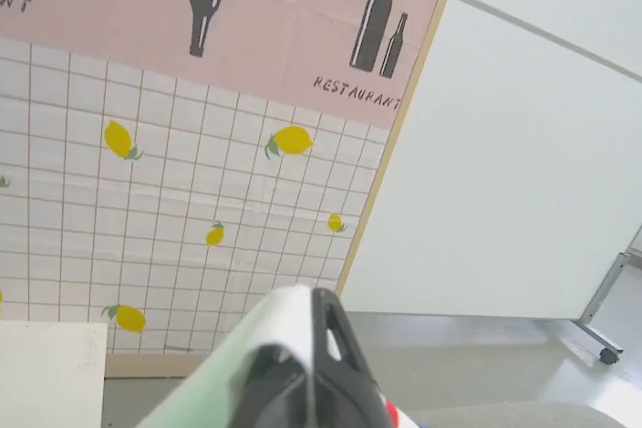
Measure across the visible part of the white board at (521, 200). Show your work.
Real size ≈ 78.0 cm
Edge pixels: (479, 314), (577, 54)
Size in pixels = sqrt((577 - 479)^2 + (314 - 54)^2) = 278 px
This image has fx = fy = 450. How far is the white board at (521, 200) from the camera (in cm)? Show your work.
Distance from the camera = focal length * real size / size in pixels = 450 * 78.0 / 278 = 126.3 cm
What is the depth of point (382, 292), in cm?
129.3
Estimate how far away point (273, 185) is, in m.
0.828
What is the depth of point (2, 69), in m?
0.616
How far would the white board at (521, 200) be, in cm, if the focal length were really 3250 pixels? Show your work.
Distance from the camera = focal length * real size / size in pixels = 3250 * 78.0 / 278 = 911.9 cm
